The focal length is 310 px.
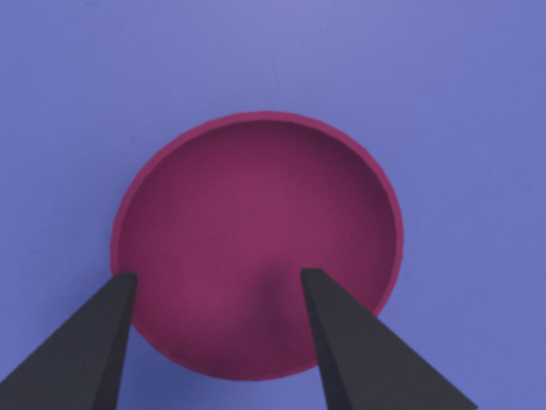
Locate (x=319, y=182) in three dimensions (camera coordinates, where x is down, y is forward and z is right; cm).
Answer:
(-1.0, 13.9, 1.8)

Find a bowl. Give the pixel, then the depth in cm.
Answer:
(252, 240), 14.4 cm

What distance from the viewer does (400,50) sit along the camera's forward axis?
0.137m

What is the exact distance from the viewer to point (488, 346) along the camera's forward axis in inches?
7.73

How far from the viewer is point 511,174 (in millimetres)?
165

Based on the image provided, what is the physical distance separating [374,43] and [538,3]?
2.70 inches

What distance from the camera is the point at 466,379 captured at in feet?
0.660

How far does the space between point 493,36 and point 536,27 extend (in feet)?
0.060

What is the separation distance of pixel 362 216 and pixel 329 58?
6.7 centimetres

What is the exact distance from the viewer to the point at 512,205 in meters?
0.171

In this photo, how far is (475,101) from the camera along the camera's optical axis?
0.493ft

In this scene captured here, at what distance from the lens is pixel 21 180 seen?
119 millimetres

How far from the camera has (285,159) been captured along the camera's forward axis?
13.2cm

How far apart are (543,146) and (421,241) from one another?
2.66 inches

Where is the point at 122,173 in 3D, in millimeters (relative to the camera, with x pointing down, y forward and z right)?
(-14, 127, -65)
